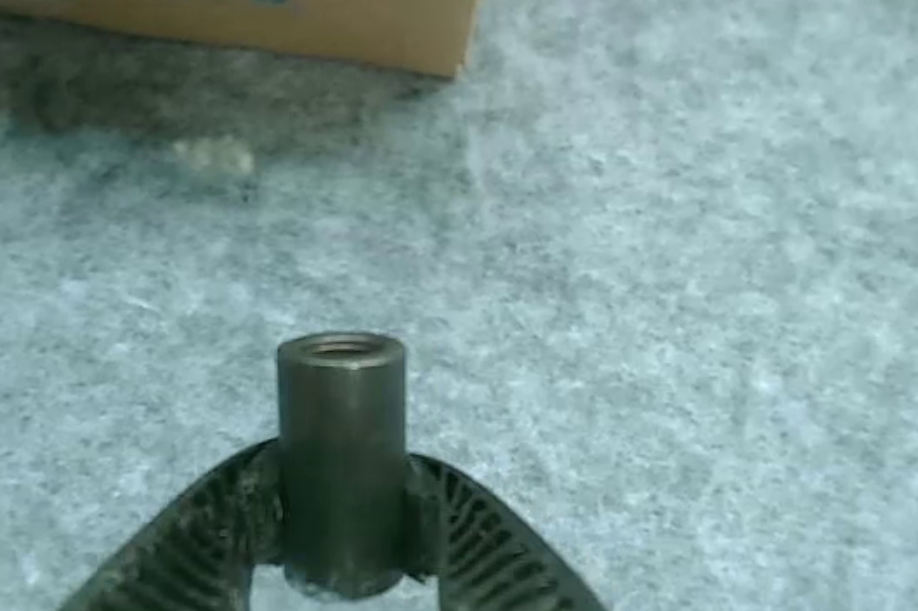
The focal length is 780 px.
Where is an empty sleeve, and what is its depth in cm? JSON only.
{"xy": [342, 420], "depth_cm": 10.5}
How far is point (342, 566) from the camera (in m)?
0.11
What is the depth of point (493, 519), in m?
0.11
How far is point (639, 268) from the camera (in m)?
0.16
